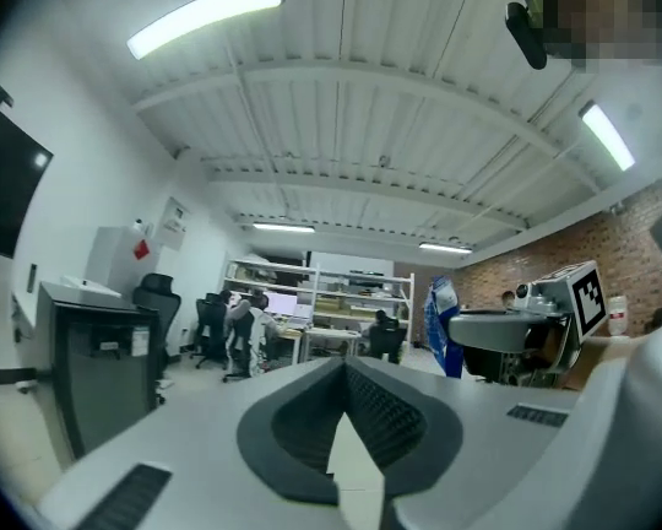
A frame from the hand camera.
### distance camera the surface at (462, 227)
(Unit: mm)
approximately 5118 millimetres

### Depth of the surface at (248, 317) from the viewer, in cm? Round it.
approximately 334 centimetres

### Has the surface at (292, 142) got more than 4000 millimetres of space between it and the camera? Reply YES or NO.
NO

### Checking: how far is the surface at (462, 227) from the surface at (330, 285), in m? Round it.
approximately 5.01 metres

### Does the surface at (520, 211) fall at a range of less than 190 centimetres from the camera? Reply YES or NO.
NO

